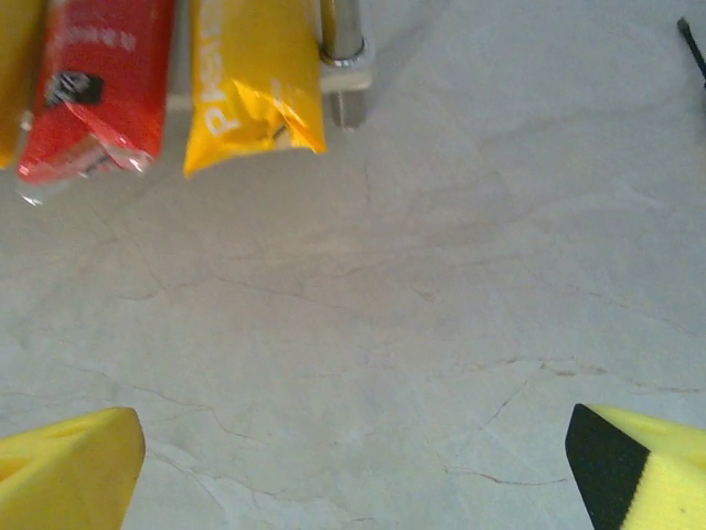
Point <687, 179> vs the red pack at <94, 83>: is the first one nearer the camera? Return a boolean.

false

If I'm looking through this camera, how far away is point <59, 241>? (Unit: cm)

Somewhere near 31.1 cm.

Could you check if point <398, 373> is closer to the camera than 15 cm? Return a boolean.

false

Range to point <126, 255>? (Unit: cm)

Maybe 30.4 cm.

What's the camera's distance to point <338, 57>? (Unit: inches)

Around 10.3 in.

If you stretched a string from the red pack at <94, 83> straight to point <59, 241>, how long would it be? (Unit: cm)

Estimated: 14.1 cm.

